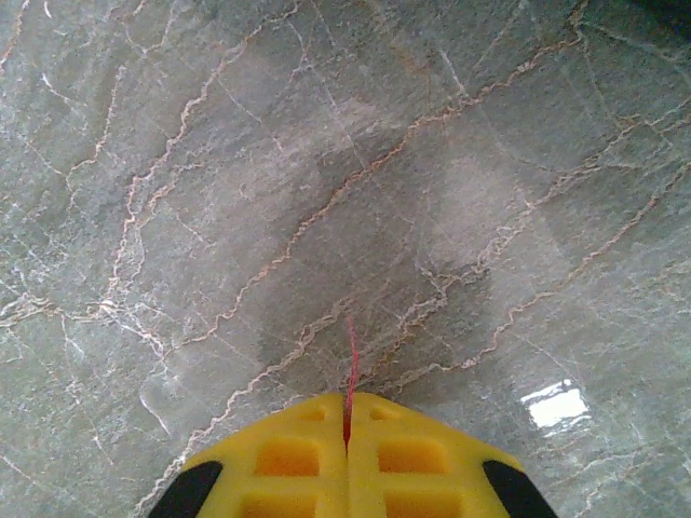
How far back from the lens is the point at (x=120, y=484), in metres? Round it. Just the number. 0.11
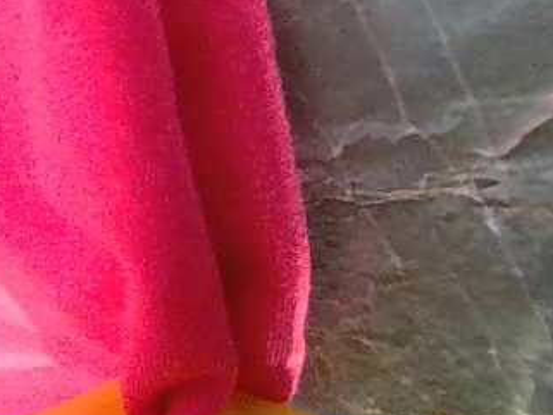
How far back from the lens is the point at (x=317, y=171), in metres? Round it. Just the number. 0.07
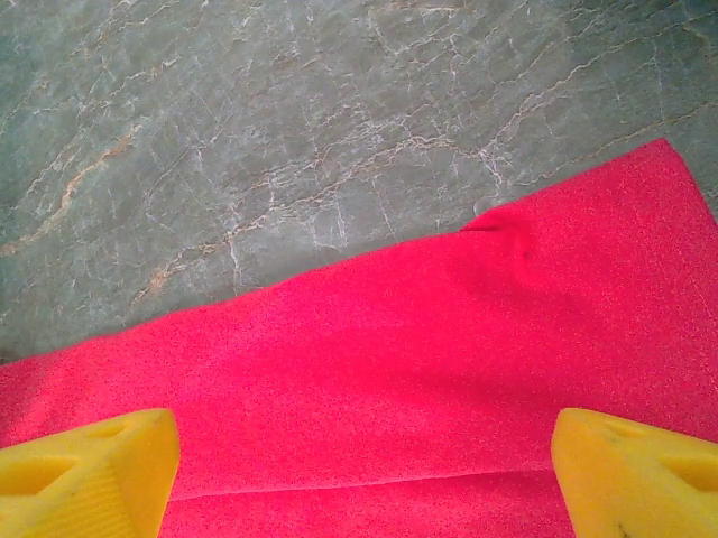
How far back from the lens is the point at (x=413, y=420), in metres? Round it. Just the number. 0.18
